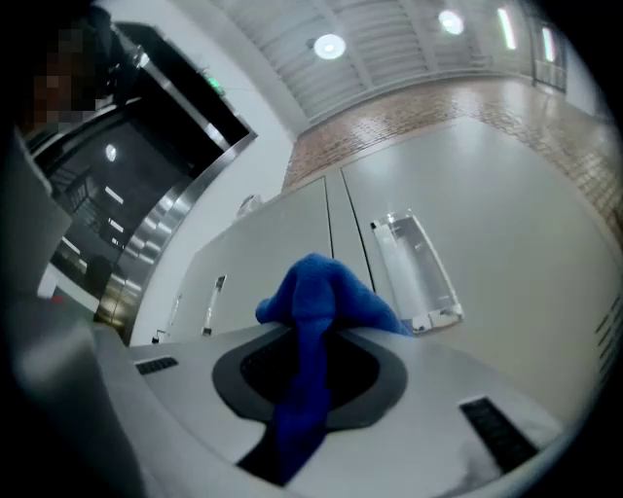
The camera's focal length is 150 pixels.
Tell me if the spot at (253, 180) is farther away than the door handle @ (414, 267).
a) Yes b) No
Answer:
a
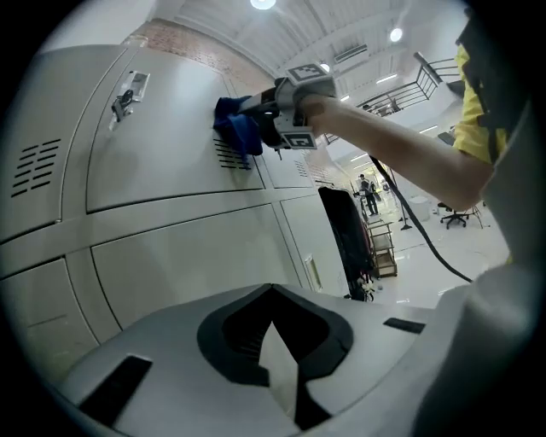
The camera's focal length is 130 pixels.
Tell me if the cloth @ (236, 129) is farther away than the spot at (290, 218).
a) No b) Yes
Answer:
a
